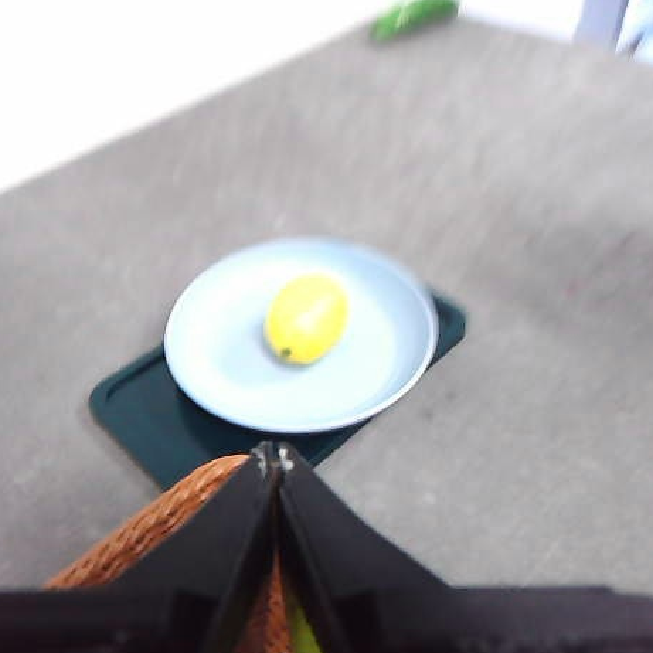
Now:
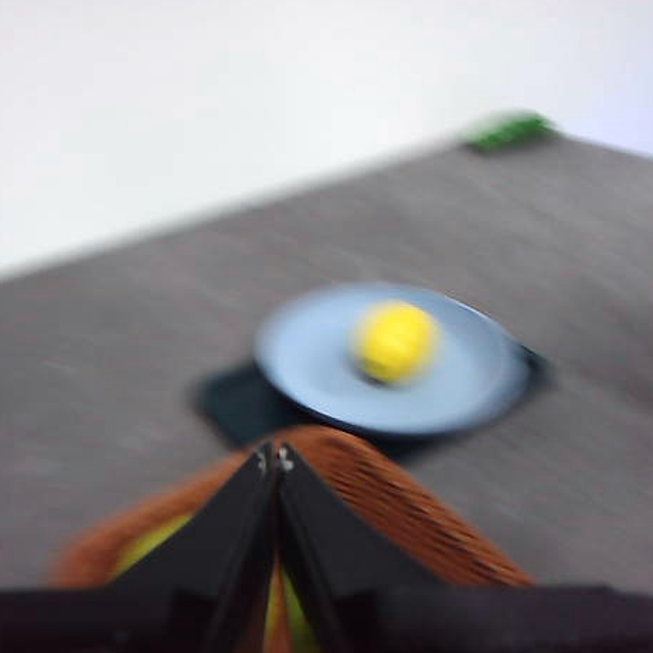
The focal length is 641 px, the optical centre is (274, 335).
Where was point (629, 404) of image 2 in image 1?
[543, 348]
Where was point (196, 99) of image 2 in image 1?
[39, 22]
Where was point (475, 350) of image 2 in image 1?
[386, 306]
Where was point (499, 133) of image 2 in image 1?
[399, 17]
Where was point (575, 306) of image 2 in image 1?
[485, 232]
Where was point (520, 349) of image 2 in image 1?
[431, 295]
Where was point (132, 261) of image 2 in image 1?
[0, 228]
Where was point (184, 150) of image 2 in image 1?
[37, 85]
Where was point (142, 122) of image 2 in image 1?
out of view
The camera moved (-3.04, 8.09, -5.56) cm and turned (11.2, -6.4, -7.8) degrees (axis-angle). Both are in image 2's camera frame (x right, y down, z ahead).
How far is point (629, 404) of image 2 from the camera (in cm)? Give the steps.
In image 1: (543, 348)
Lens distortion: small
With the camera's turn undone = (543, 348) rotated by (-11.2, 6.4, 7.8) degrees = (628, 525)
Shift in y = 525 − 404 = 121 px
Pixels from centre = 525 − 335 = 190 px
Depth = (focal length × move down − pixels from centre × move ahead) / shift = (641 × 8.09 − 190 × (-5.56)) / 121 = (5185.69 − (-1056.4)) / 121 = 6242.09 / 121 = 51.6 cm
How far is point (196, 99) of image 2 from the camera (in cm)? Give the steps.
In image 1: (39, 22)
Lens distortion: small
With the camera's turn undone = (39, 22) rotated by (-11.2, 6.4, 7.8) degrees = (163, 151)
Shift in y = 151 − 99 = 52 px
Pixels from centre = 151 − 335 = -184 px
Depth = (focal length × move down − pixels from centre × move ahead) / shift = (641 × 8.09 − (-184) × (-5.56)) / 52 = (5185.69 − 1023.04) / 52 = 4162.65 / 52 = 80.1 cm
